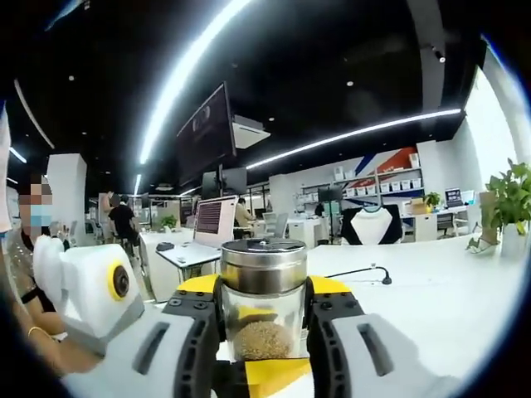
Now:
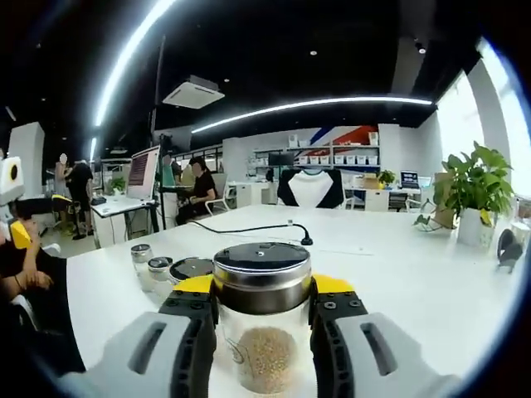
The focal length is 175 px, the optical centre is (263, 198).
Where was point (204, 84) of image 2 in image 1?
[249, 124]
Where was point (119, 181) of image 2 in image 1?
[170, 219]
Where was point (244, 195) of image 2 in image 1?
[297, 233]
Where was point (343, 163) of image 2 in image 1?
[389, 191]
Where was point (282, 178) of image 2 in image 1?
[344, 217]
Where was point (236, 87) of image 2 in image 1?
[280, 125]
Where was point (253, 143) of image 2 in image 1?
[299, 178]
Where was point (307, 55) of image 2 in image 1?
[344, 86]
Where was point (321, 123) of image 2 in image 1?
[363, 151]
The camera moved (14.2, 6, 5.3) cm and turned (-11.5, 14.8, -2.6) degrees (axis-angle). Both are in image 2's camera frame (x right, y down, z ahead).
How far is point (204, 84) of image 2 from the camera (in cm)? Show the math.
Same point in image 1: (249, 124)
Lens distortion: too large to triangulate
Depth by eye: about 245.7 cm
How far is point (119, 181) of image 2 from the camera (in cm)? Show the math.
Same point in image 1: (170, 219)
Lens distortion: too large to triangulate
Depth by eye: about 226.4 cm
